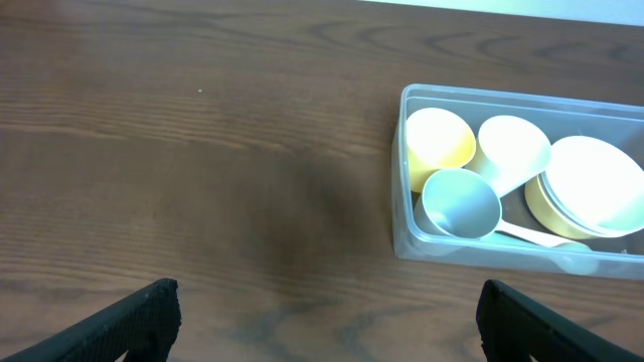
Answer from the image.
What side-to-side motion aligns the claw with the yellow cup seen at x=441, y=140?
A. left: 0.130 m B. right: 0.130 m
B
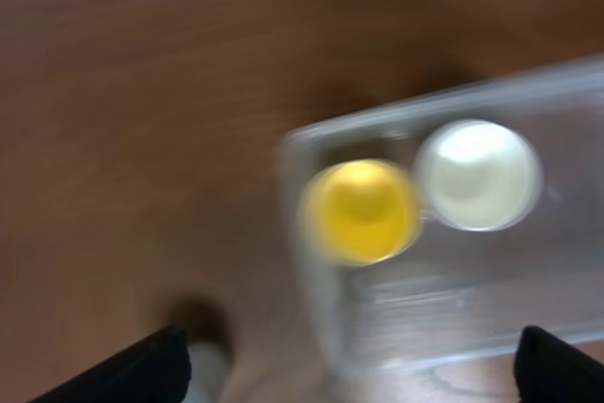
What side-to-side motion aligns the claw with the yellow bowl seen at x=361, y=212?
right: 0.011 m
